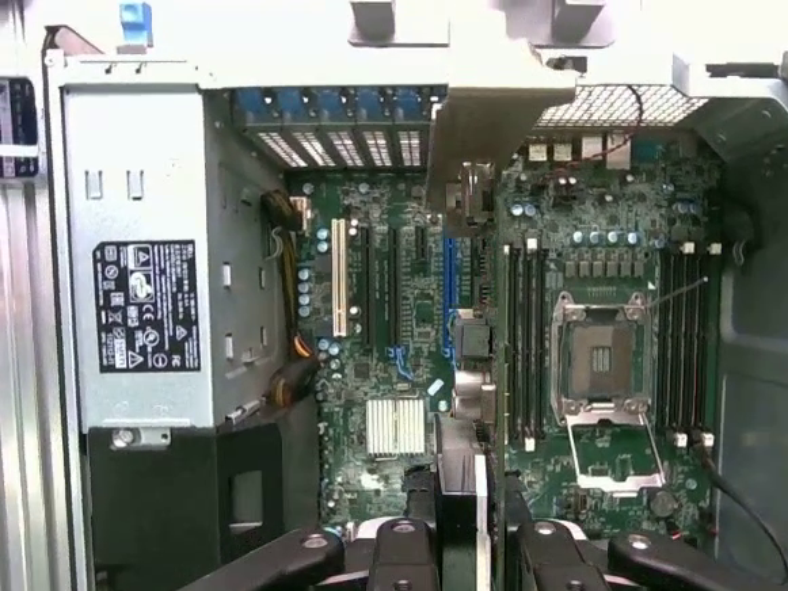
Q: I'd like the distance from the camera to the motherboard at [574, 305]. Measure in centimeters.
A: roughly 40.3 centimeters
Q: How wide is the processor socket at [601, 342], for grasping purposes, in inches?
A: roughly 3.0 inches
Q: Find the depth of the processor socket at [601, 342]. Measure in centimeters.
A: roughly 40.7 centimeters
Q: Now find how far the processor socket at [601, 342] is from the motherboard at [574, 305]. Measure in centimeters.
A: roughly 3.5 centimeters
